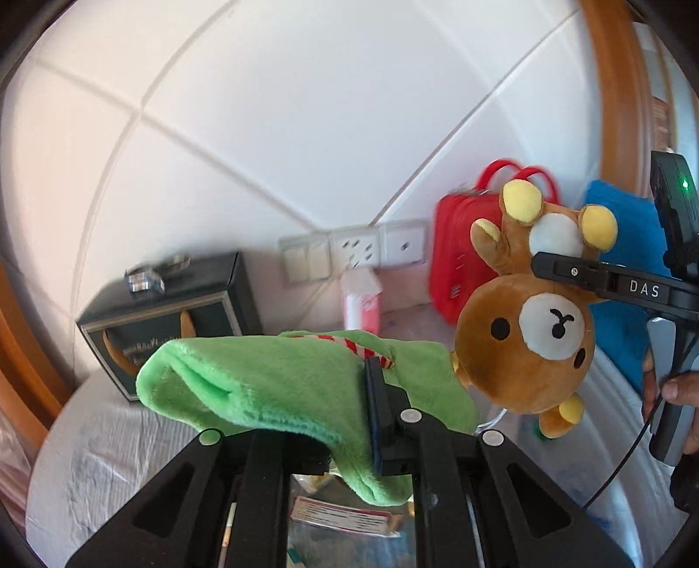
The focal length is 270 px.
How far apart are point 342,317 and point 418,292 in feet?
0.51

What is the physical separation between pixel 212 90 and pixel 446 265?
0.43 m

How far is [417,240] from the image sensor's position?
0.45m

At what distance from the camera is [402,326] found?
477mm

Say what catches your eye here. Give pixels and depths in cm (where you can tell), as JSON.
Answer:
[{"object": "white-covered table", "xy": [88, 459]}, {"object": "dark box", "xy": [175, 323], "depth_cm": 28.4}, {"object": "bear", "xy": [524, 345]}, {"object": "pink carton", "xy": [363, 306], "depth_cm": 37.6}]

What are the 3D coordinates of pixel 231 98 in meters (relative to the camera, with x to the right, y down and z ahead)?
(-0.159, -0.270, 0.267)

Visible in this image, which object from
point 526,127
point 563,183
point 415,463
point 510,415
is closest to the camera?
point 415,463

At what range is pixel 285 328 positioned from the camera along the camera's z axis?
474 mm

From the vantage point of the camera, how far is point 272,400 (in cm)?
7.3

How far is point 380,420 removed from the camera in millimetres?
76

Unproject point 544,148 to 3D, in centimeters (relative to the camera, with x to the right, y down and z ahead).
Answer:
(44.7, -33.6, 41.8)

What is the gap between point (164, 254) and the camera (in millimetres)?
347

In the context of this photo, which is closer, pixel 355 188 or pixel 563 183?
pixel 355 188

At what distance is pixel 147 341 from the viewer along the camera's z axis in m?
0.28

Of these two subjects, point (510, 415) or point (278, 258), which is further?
point (278, 258)

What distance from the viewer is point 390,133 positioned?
352mm

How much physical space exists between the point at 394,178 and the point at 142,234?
16.07 inches

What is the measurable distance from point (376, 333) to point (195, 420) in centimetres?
33.5
